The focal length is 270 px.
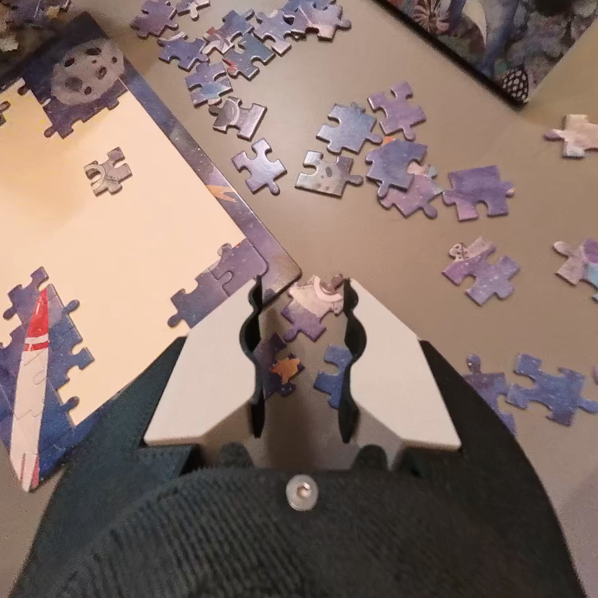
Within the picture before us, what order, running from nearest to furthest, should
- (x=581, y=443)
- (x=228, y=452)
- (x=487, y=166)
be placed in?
(x=228, y=452), (x=581, y=443), (x=487, y=166)

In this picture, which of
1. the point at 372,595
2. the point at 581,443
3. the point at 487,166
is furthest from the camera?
the point at 487,166

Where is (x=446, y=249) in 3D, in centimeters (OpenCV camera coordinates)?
(8.7, -2.8, 15.8)

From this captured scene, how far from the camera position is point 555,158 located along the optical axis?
158 mm

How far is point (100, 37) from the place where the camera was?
0.23 m

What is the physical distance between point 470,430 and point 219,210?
0.587 ft

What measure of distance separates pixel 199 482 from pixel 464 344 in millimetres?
146

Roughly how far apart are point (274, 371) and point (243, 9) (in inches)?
10.77

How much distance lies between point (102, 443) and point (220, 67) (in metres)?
0.25

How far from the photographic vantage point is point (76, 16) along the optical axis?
24.2 cm

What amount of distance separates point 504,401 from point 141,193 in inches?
10.25

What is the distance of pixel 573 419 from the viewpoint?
0.432 ft

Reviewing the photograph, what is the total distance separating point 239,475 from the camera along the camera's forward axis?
0.05 metres

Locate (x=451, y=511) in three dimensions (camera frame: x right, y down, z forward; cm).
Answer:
(2.7, 3.7, 4.6)

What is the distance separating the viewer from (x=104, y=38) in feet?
0.76

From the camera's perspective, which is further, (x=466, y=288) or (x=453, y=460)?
(x=466, y=288)

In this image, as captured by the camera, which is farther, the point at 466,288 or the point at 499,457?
the point at 466,288

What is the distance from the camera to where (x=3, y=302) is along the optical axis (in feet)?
0.65

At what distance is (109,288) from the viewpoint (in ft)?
0.61

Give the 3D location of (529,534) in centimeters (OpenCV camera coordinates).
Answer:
(4.1, 4.2, 4.6)

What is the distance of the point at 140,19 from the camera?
0.753 feet

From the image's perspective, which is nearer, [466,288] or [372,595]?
[372,595]

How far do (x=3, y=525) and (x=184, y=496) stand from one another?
0.728ft
